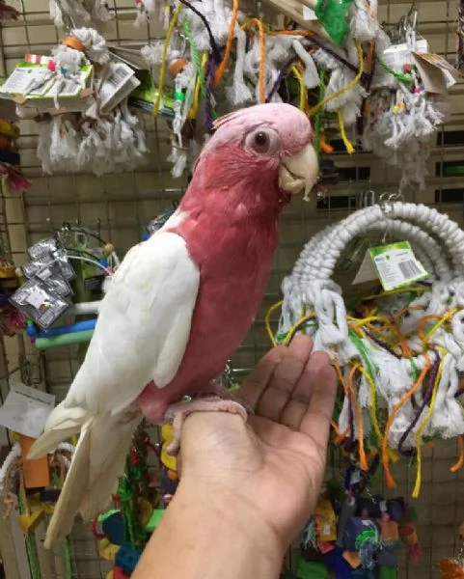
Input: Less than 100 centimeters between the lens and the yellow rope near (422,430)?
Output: Yes
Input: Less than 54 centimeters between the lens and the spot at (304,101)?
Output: No
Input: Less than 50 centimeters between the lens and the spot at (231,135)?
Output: No
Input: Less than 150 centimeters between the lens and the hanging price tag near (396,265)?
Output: Yes
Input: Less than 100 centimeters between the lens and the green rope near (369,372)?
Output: Yes
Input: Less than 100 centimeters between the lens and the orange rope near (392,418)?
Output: Yes
